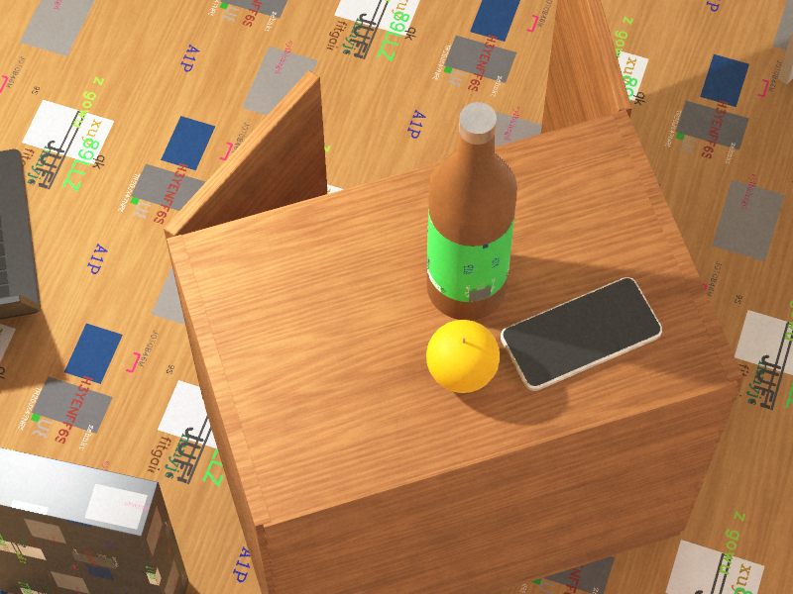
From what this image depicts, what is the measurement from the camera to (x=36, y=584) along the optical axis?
2101mm

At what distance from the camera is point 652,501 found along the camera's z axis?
6.713ft

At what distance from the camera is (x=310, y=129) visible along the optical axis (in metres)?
2.019

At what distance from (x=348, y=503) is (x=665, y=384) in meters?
0.313

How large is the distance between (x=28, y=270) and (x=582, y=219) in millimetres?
753

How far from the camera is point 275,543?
1.793m

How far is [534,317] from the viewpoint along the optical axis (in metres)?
1.831

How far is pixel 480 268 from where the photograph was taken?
174.5cm

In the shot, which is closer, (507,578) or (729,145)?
(507,578)

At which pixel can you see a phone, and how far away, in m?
(581,334), 1.824 m

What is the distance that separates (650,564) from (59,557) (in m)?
0.649

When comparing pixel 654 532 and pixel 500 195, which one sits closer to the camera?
pixel 500 195

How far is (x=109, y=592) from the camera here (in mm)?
2063

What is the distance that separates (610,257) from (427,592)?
17.41 inches

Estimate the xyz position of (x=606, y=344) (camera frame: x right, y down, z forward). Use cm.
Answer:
(19.4, 4.4, 181.9)

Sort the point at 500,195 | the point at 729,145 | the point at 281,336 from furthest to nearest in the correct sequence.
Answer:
the point at 729,145 → the point at 281,336 → the point at 500,195

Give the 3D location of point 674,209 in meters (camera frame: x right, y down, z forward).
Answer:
(0.336, -0.106, 2.369)

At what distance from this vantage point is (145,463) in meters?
2.225
